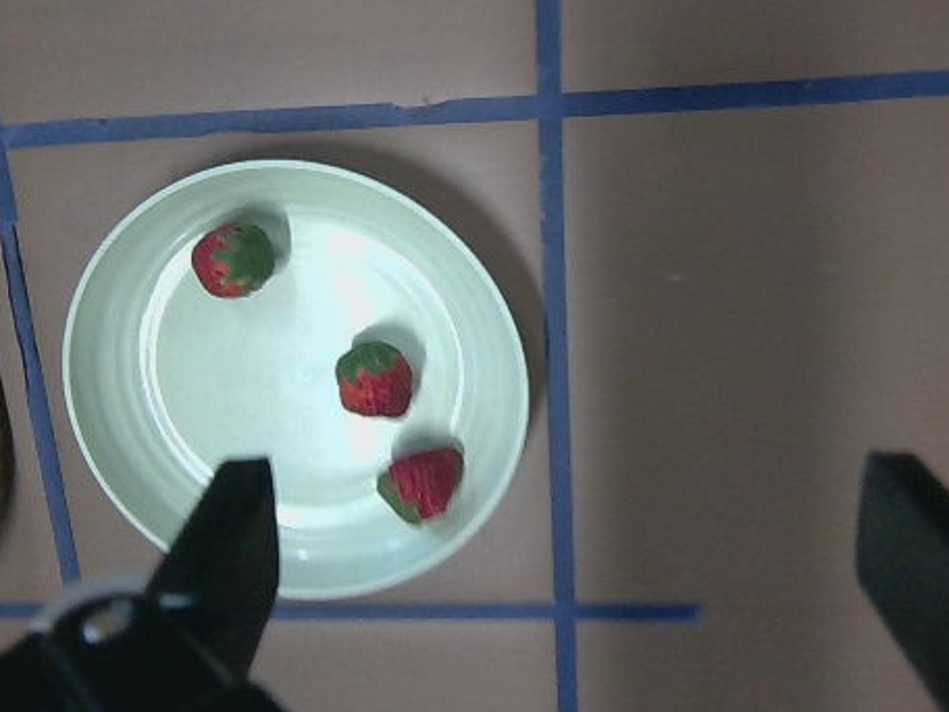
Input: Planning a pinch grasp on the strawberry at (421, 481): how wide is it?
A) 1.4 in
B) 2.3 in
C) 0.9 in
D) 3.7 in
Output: A
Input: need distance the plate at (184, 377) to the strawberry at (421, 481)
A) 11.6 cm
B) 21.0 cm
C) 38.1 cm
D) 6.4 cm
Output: A
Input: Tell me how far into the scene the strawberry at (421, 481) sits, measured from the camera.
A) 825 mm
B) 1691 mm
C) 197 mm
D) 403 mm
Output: D
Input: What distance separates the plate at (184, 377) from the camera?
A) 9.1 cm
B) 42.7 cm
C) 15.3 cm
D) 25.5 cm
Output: B
